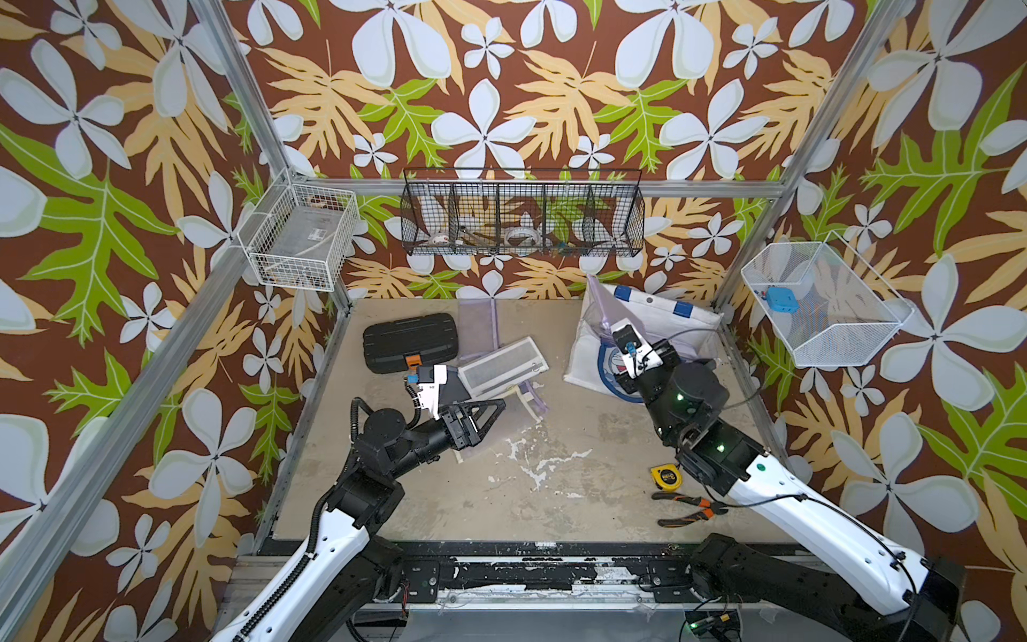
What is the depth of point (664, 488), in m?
0.855
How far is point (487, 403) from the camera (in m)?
0.623
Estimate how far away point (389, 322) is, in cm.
110.7
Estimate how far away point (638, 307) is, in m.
0.944
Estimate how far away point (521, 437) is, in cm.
95.2
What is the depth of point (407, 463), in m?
0.595
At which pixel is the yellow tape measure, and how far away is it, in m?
(663, 480), 0.854 m
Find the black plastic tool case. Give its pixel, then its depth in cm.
(414, 343), 107.1 cm
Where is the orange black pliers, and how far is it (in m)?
(707, 509), 0.842 m
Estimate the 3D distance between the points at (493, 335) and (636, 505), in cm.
56.9
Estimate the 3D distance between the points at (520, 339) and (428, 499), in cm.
46.7
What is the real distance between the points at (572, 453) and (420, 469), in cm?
35.6
